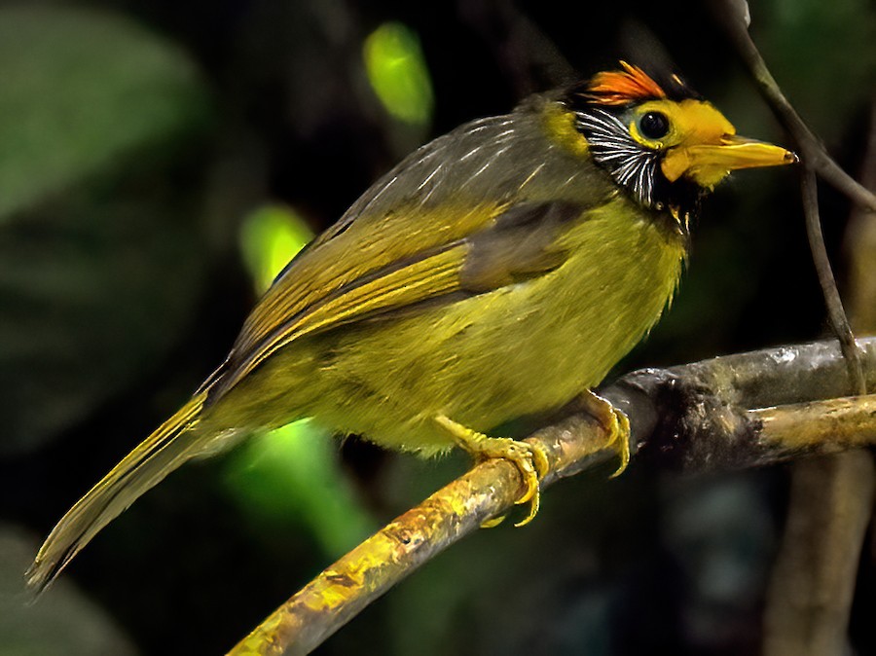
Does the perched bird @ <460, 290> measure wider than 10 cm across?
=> Nope.
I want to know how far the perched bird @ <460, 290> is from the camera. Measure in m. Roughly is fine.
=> Around 0.30 m.
